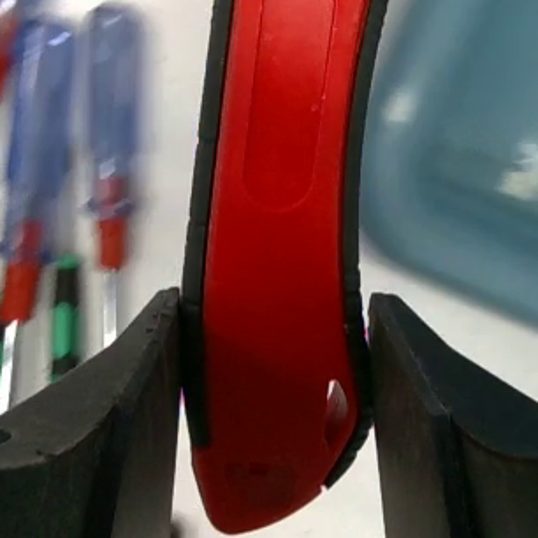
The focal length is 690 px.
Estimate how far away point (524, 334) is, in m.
0.292
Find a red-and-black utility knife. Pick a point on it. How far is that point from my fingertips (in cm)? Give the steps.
Where the fingertips would meet: pixel (275, 314), depth ≈ 14.9 cm
Red-and-black utility knife: pixel (273, 341), depth ≈ 13.2 cm
Ahead = object depth - fingertip depth = 13.2 - 14.9 = -1.7 cm
Right of the fingertips ≈ 0.0 cm
Down from the fingertips ≈ 0.3 cm
Total distance = √(ahead² + right² + down²) = √((-1.7)² + 0.0² + 0.3²) = 1.7 cm
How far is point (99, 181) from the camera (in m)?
0.272
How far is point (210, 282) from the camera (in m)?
0.129
